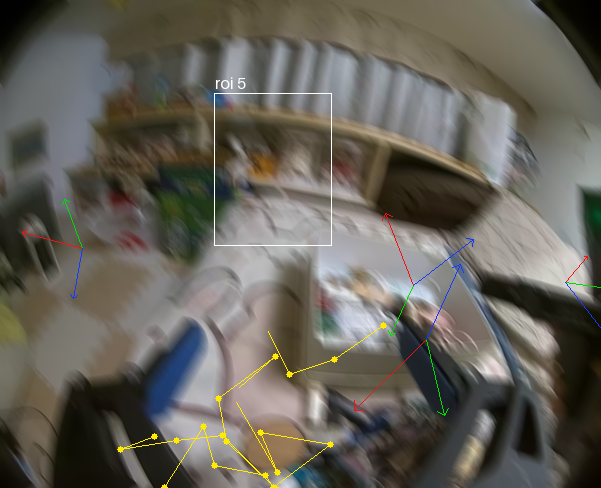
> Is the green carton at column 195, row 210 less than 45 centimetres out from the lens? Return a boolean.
false
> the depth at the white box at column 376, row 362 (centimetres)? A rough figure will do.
24 centimetres
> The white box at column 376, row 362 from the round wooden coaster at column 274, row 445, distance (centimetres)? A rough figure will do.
15 centimetres
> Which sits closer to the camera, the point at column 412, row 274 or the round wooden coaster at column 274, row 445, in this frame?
the round wooden coaster at column 274, row 445
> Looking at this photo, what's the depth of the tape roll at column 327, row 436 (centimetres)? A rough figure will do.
20 centimetres
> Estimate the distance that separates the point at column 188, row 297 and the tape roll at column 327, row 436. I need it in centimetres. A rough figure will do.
31 centimetres
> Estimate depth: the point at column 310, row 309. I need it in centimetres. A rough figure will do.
29 centimetres
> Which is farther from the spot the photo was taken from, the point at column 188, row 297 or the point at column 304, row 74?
the point at column 304, row 74
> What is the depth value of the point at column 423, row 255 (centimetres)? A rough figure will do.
45 centimetres
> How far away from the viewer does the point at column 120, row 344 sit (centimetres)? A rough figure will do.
45 centimetres
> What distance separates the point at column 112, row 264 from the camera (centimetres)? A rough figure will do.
67 centimetres
